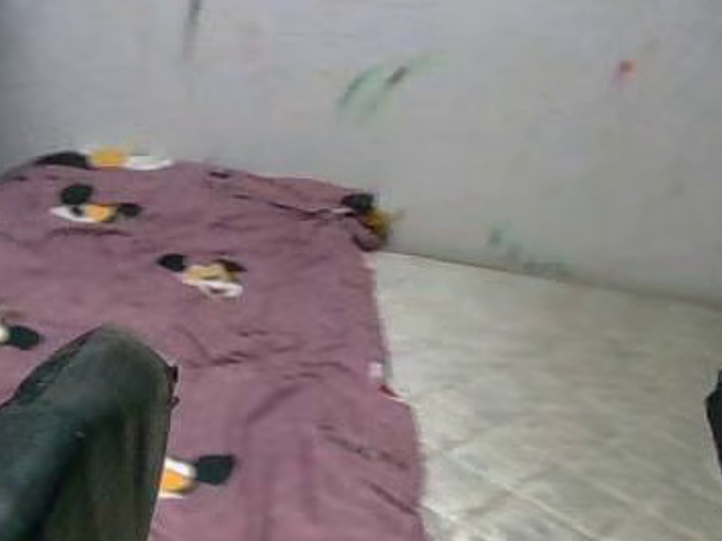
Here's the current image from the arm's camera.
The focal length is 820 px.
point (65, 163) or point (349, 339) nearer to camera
point (349, 339)

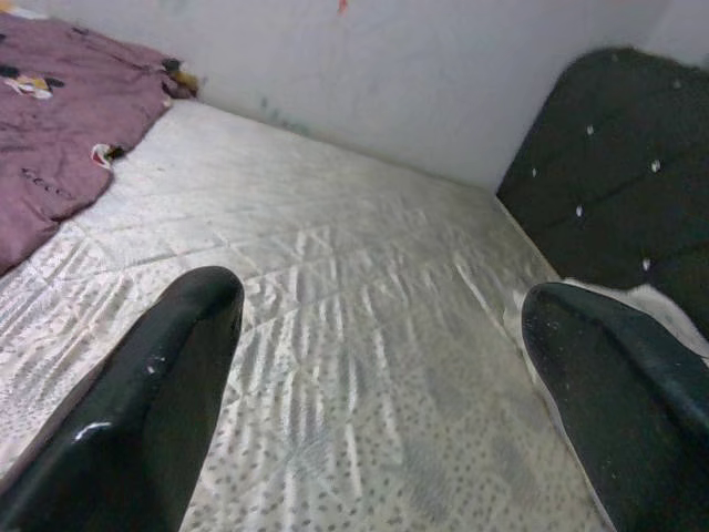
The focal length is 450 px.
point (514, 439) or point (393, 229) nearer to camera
point (514, 439)

